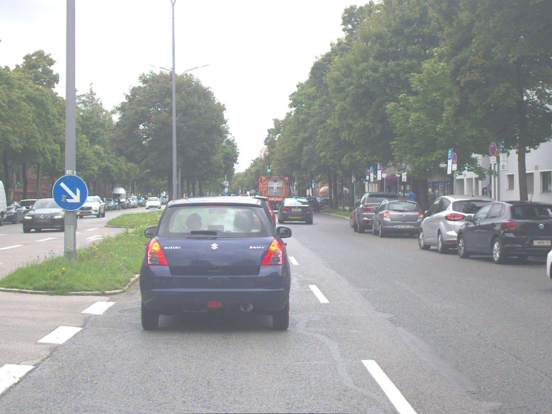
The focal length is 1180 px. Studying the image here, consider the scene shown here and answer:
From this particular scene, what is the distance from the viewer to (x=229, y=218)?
1271 cm

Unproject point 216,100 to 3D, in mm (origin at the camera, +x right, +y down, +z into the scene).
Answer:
(-3560, -6306, 70732)

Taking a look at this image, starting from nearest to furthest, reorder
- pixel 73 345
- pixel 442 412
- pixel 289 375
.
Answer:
1. pixel 442 412
2. pixel 289 375
3. pixel 73 345

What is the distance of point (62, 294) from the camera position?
56.6 feet

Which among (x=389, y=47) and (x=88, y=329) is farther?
(x=389, y=47)

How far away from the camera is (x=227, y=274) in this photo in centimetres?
1252

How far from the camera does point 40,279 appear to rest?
17886 mm

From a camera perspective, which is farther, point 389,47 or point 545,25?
point 389,47

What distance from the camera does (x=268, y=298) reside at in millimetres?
12503

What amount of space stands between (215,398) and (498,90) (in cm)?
2548

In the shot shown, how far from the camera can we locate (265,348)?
12070 mm

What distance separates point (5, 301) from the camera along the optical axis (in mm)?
16196

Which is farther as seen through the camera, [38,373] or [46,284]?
[46,284]

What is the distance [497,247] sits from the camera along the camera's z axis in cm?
2777

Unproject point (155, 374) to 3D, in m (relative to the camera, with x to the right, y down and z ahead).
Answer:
(-1.04, 1.43, 10.17)

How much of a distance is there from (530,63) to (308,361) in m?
25.3

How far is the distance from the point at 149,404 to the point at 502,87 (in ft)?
84.8

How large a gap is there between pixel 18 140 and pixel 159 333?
216ft

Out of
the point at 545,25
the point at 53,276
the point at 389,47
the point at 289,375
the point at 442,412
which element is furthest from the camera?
the point at 389,47

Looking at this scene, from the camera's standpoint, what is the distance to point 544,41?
92.9 feet

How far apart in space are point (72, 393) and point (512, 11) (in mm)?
20748

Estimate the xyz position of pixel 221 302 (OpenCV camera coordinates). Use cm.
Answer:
(-58, 100, 1251)

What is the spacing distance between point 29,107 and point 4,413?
2845 inches
